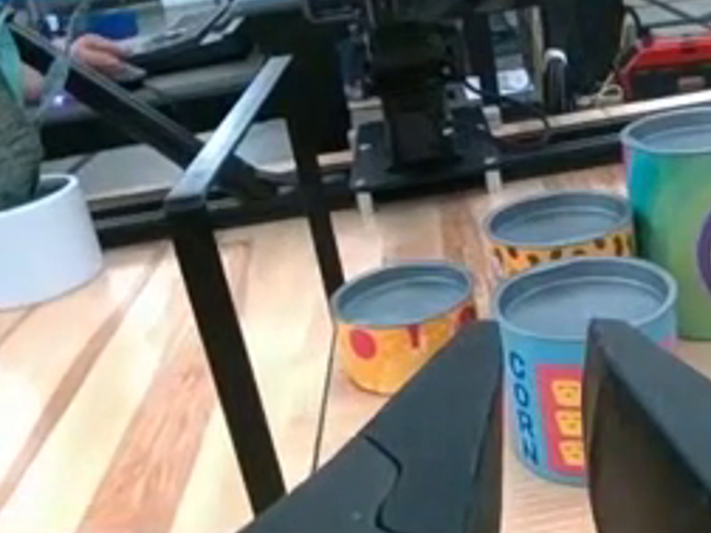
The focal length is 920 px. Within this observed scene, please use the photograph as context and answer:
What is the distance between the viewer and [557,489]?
317mm

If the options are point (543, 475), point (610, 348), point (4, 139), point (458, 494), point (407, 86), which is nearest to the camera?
point (458, 494)

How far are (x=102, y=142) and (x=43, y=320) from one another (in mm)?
261

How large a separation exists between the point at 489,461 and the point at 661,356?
25 mm

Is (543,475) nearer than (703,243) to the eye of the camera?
Yes

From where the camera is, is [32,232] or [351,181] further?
[351,181]

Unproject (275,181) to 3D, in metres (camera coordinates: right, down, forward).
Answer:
(-0.067, -0.074, 0.806)

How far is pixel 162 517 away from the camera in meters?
0.429

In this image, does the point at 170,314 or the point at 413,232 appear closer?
the point at 170,314

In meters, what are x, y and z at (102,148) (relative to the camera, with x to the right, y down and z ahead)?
(-0.233, -0.112, 0.883)

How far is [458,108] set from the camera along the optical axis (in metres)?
0.849

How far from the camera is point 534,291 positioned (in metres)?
0.340

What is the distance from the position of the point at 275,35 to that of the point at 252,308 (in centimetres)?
55.8

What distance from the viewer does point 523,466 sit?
331mm

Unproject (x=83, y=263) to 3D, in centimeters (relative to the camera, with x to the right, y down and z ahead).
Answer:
(-20.6, -0.3, 73.3)

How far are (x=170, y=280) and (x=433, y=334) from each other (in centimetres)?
35.5

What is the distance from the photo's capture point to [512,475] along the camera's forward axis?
0.330m

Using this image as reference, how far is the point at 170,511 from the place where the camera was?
43.2 centimetres

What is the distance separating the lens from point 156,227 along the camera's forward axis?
2.617 ft

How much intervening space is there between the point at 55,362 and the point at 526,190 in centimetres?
37.0

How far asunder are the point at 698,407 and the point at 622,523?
1.5 centimetres

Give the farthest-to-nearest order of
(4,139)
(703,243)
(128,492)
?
(4,139)
(128,492)
(703,243)

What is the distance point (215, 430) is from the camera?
0.487 metres
